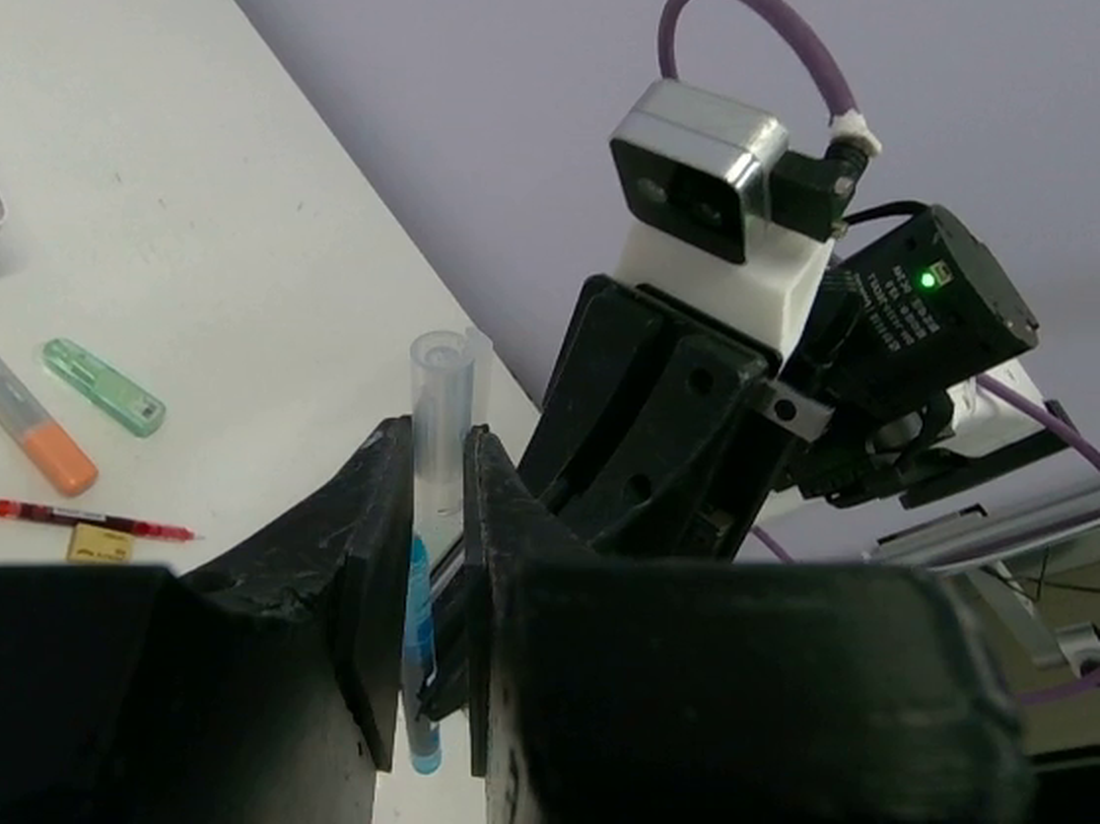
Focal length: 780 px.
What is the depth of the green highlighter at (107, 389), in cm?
48.6
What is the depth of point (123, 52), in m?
0.684
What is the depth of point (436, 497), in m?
0.147
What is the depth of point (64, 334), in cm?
51.0
